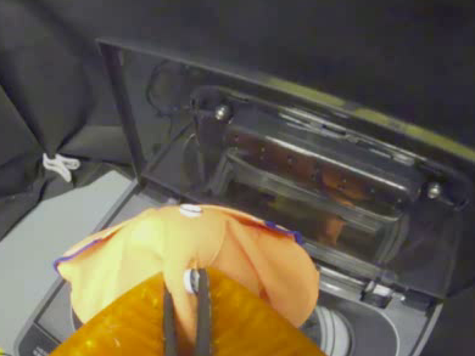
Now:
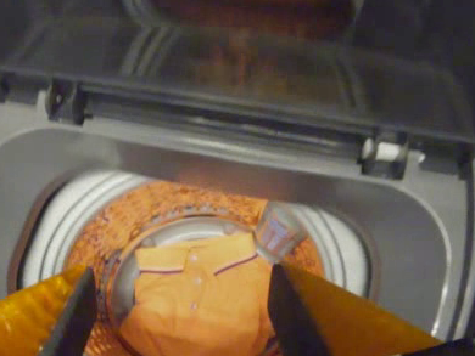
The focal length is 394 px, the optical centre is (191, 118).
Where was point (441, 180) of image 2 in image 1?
[411, 313]
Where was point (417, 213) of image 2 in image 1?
[386, 328]
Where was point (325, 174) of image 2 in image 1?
[336, 295]
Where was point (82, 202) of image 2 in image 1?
hidden
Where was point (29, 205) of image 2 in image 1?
hidden
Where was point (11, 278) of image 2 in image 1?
hidden
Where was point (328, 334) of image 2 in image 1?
on the gripper
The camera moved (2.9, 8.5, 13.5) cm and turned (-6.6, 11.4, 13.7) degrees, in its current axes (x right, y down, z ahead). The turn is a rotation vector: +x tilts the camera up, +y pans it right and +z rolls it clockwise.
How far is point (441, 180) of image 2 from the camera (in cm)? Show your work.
Same point in image 1: (411, 313)
Lens distortion: too large to triangulate
Depth ≈ 20.6 cm
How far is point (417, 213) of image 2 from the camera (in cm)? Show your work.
Same point in image 1: (386, 328)
Lens distortion: too large to triangulate
Depth ≈ 20.2 cm
